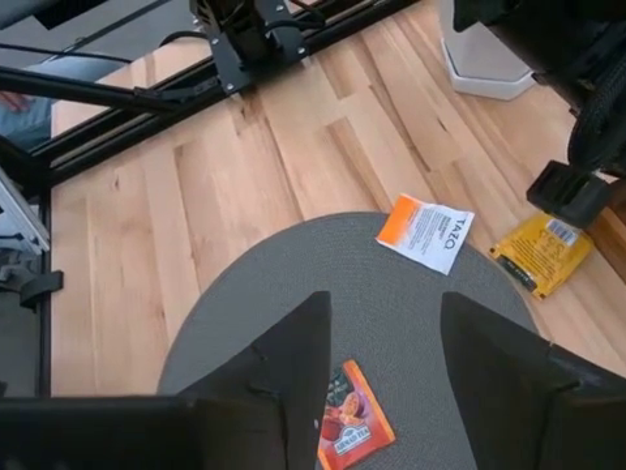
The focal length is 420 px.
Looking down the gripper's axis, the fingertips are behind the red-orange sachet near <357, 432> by 18 centimeters.
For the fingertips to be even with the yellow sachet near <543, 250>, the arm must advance 25 centimeters.
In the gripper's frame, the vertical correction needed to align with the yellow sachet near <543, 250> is 9 centimeters down.
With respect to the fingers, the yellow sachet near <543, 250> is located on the right.
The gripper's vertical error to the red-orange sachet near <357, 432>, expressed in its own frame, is 22 centimeters down.
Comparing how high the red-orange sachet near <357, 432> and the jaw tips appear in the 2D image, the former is lower.
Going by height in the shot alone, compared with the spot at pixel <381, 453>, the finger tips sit higher.
